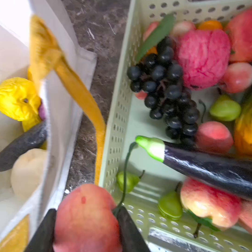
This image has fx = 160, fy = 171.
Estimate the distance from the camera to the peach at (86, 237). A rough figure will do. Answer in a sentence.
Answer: The z-distance from the camera to the peach at (86, 237) is 7 cm.
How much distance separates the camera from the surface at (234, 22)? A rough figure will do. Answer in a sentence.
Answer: Relative to the camera, the surface at (234, 22) sits at a depth of 23 cm.
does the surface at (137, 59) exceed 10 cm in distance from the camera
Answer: Yep.
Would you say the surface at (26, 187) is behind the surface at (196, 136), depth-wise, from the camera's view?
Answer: Nope.
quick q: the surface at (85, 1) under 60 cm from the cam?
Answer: Yep.
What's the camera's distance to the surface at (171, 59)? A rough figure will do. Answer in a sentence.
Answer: From where the picture was taken, the surface at (171, 59) is about 20 cm away.
